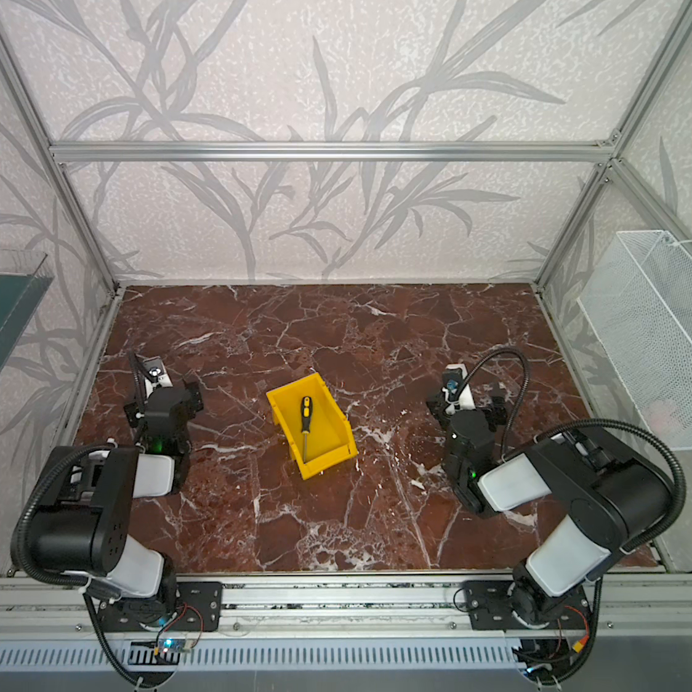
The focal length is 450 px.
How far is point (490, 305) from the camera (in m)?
1.19
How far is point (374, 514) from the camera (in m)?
0.85
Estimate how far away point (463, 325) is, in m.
1.16
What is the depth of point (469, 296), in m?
1.22
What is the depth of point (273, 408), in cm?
91.4
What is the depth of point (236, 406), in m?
1.00
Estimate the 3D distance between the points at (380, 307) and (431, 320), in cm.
13.5
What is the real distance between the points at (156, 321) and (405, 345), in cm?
63.1
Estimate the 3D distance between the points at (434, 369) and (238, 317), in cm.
50.2
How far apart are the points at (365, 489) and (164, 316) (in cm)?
65.6
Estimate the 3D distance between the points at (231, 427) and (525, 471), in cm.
58.5
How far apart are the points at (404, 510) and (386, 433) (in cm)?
15.9
